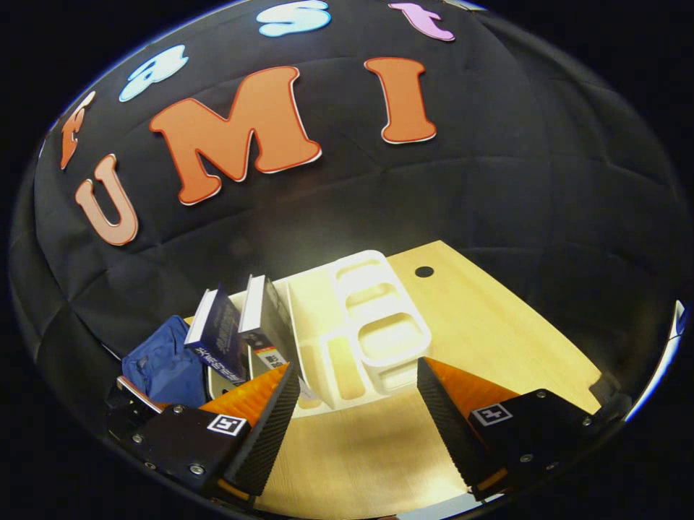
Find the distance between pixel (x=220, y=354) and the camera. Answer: ~28.0 cm
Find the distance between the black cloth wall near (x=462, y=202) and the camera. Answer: ~70.6 cm
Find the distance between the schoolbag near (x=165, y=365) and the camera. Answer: ~39.9 cm
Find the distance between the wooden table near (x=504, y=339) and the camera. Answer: ~37.5 cm
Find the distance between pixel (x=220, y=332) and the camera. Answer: ~31.7 cm
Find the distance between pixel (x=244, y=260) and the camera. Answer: ~65.1 cm
